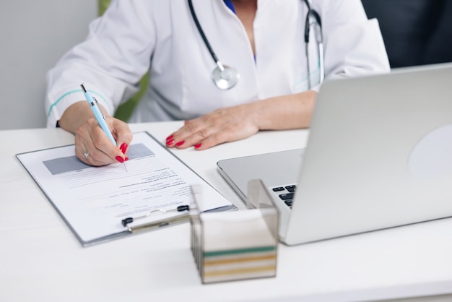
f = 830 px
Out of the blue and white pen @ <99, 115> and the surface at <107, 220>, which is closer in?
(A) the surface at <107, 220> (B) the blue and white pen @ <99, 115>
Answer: (A) the surface at <107, 220>
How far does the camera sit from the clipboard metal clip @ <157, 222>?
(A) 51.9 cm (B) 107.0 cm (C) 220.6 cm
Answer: (B) 107.0 cm
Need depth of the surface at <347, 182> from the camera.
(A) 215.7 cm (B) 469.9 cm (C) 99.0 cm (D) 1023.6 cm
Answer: (C) 99.0 cm
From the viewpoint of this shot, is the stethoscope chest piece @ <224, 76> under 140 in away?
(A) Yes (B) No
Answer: (A) Yes
